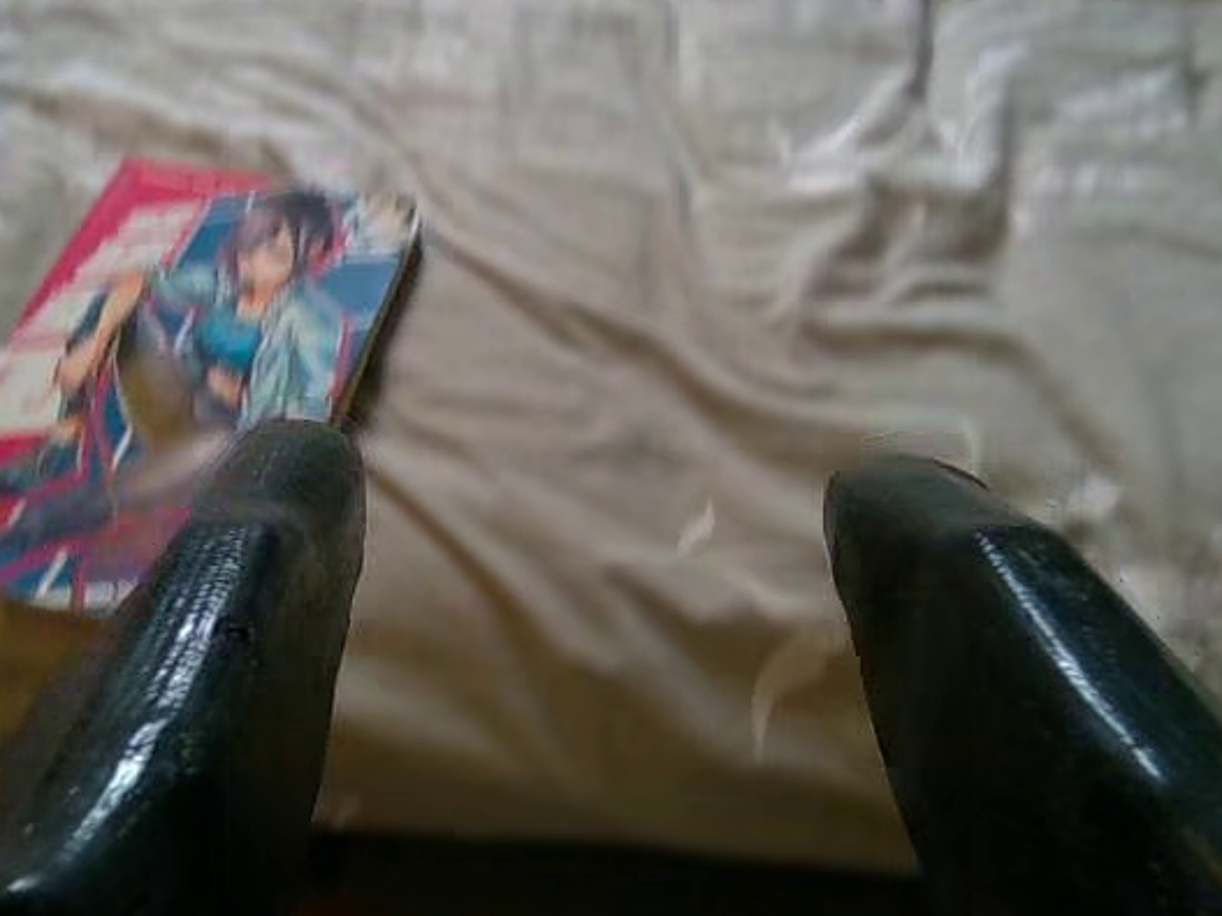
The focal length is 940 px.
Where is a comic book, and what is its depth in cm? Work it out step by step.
Position in the image: (214, 304)
Edges: (27, 599), (300, 185)
Size in the image = sqrt((300 - 27)**2 + (599 - 185)**2) = 496 px
Actual size ~ 20.8 cm
Depth = focal length * actual size / size in the image = 940 * 20.8 / 496 = 39.4 cm
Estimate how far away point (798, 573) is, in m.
0.34
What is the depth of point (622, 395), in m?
0.38
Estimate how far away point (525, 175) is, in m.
0.44
